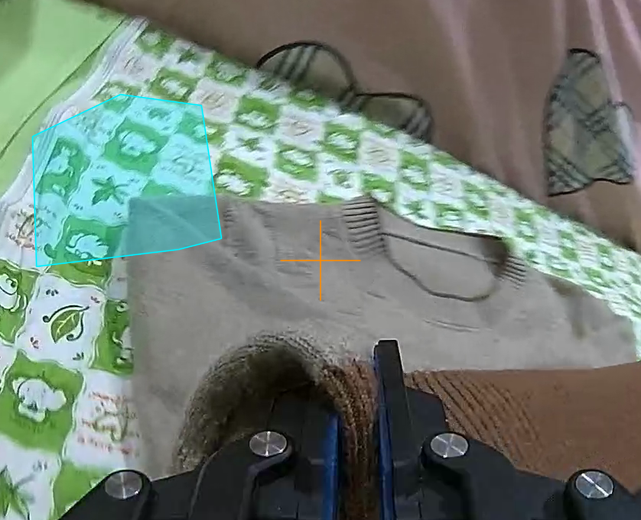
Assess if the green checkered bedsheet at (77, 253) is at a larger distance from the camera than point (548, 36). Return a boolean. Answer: false
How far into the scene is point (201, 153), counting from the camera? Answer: Looks like 13.4 inches.
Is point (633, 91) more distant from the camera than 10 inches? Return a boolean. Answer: true
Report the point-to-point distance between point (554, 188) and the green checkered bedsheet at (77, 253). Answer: Close to 21.7 inches.
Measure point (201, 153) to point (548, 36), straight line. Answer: Around 14.8 inches.
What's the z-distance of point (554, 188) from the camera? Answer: Close to 22.0 inches.
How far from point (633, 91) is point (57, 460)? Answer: Estimated: 26.8 inches.
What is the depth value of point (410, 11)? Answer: Point (410, 11) sits about 15.6 inches away.
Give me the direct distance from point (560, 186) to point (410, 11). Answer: Approximately 12.4 inches.
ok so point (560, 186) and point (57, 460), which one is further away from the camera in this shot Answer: Point (560, 186) is further away.
